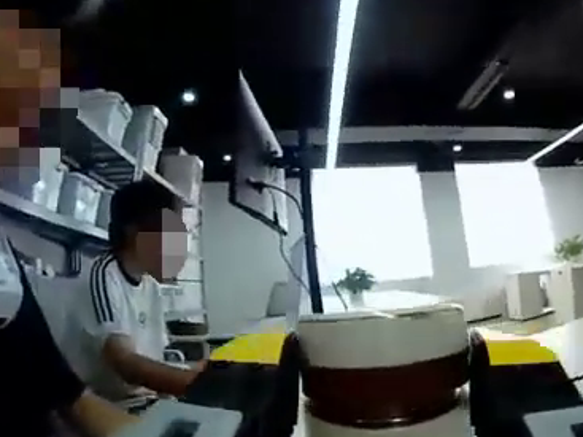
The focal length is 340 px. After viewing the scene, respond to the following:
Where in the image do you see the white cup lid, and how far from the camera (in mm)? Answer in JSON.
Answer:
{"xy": [383, 334], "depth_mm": 90}

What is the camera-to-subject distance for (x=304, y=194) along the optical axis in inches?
40.54

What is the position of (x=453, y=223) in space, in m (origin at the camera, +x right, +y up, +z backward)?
(2.485, -0.106, -4.761)

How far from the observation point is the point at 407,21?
235.1 centimetres

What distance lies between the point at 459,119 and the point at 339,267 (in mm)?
2660

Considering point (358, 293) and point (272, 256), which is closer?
point (358, 293)

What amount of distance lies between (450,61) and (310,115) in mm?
1764

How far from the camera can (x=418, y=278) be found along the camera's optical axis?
15.023 ft

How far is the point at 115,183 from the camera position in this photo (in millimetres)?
2567

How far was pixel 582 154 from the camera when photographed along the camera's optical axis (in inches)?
171.47

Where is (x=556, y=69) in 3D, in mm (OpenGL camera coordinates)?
(2813, 1626, -2528)

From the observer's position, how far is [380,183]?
198.52 inches

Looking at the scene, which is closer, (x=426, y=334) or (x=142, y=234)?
(x=426, y=334)

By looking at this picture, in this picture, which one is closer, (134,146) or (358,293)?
(134,146)

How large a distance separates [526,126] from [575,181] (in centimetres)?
195.2

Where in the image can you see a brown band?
[386, 393]

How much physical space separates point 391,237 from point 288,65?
2915 mm

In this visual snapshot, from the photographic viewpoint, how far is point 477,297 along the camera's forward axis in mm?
4373

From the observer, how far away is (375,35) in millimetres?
2591
